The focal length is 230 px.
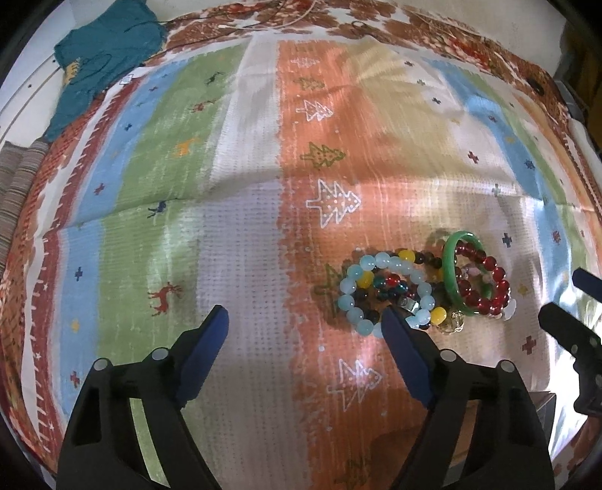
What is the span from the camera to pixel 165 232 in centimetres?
16.3

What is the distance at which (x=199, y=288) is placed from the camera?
155mm

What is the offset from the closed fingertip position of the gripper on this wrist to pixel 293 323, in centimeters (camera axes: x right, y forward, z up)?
(-0.7, 1.9, -1.6)

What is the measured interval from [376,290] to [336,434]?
10.8 centimetres

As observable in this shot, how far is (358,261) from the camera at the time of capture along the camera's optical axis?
0.561 feet

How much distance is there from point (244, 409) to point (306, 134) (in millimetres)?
244

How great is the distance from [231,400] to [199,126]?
0.268 metres

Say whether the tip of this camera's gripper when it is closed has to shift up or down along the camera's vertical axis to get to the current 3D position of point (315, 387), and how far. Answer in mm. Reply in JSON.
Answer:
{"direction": "down", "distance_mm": 56}

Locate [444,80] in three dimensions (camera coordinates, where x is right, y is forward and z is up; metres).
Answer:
(0.258, 0.285, 0.311)

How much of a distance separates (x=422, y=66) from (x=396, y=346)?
476mm

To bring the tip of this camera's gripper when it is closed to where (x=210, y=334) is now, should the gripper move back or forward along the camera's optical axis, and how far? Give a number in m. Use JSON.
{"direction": "back", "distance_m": 0.041}

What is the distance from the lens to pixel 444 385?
0.055m

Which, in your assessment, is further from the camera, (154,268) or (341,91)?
(341,91)

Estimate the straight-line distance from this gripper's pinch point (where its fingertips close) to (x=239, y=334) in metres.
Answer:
0.051

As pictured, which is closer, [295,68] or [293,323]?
[293,323]

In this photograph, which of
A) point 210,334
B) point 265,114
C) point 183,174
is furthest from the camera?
point 265,114

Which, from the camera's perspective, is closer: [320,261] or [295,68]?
[320,261]

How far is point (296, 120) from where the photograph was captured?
222mm

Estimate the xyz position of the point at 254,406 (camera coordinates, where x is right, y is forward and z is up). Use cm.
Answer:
(-3.4, 12.4, -10.4)

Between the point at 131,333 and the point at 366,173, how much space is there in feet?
0.790

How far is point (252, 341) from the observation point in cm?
14.3

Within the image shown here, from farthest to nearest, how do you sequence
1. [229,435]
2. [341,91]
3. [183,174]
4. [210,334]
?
[341,91]
[183,174]
[229,435]
[210,334]

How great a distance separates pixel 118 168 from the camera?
7.98 inches

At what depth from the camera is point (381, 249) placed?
0.175 metres

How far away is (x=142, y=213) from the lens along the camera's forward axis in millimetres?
169

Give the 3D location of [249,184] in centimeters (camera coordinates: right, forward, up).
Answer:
(-4.5, 17.6, 5.1)

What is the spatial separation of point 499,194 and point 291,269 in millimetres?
241
